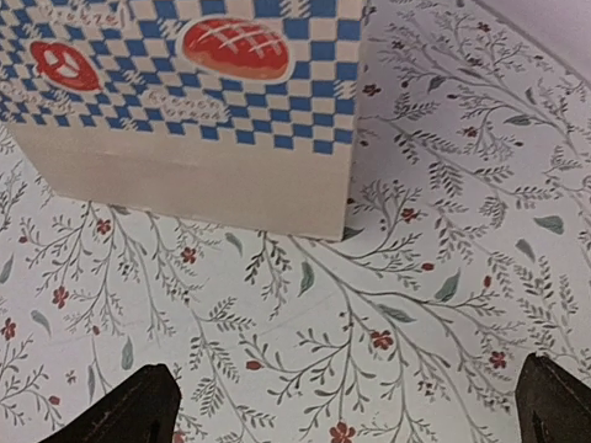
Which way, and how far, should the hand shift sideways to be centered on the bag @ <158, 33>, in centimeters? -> 8.6 cm left.
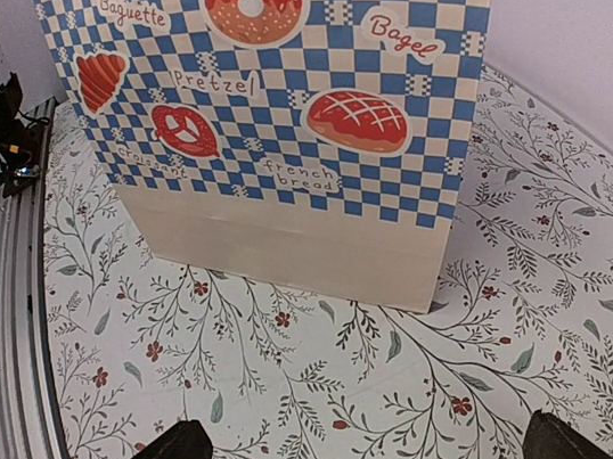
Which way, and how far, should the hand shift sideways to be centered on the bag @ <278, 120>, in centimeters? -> 4.4 cm left.
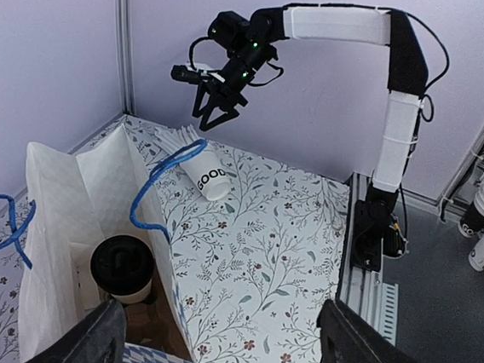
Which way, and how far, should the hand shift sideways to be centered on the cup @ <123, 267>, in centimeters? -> 12.9 cm left.
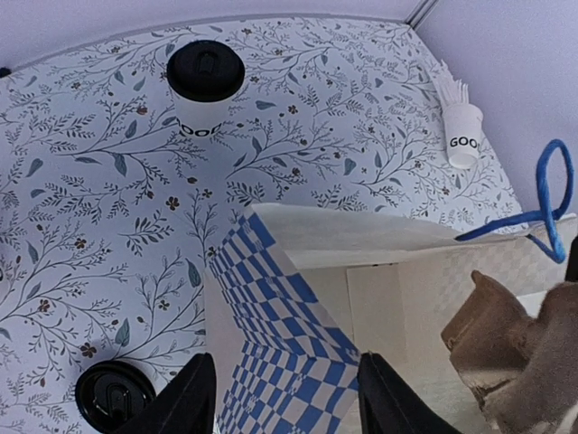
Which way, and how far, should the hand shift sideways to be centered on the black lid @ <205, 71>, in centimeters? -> 8.8 cm left.
